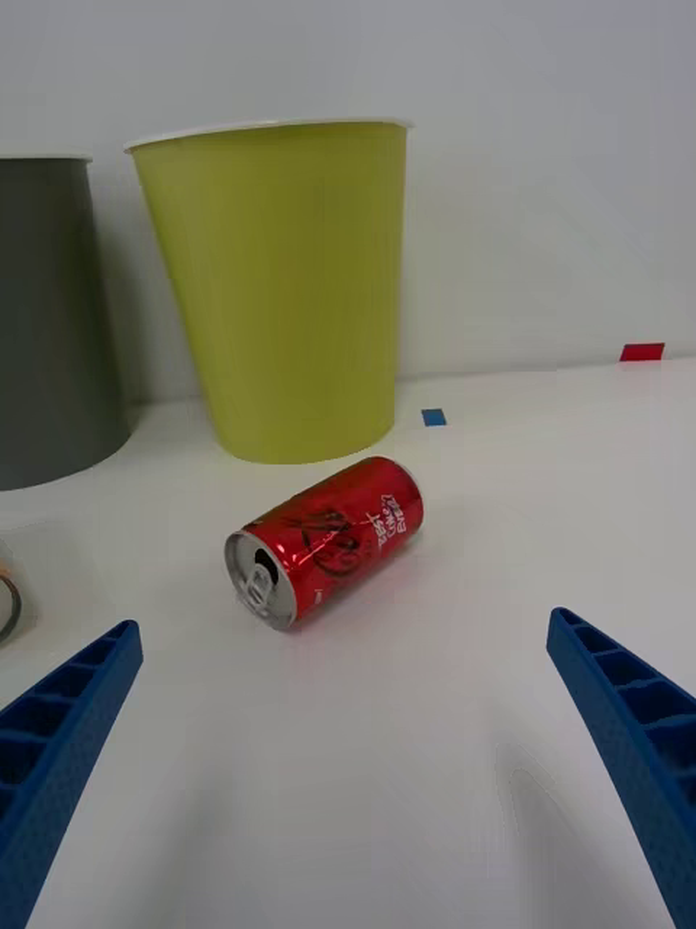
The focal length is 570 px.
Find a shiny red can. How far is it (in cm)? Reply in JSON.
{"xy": [326, 539], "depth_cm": 27.4}
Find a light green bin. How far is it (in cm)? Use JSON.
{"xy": [282, 291], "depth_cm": 37.6}
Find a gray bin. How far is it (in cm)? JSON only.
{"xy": [42, 350], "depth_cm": 41.3}
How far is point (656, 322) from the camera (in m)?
0.590
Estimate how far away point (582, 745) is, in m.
0.214
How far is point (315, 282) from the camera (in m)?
0.376
